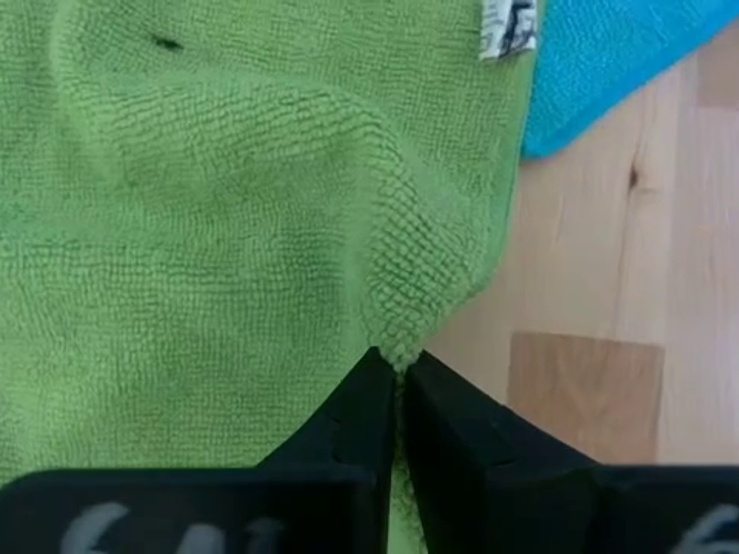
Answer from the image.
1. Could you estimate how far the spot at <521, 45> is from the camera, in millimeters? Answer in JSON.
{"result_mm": 139}
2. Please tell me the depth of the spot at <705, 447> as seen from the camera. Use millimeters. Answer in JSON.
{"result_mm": 151}
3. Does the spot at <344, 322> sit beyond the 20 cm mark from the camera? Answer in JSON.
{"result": false}
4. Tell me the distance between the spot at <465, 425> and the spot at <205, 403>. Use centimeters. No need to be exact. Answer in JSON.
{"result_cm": 8}
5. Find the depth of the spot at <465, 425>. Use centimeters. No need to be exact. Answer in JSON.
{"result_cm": 7}
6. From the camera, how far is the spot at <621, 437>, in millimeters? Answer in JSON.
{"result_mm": 148}
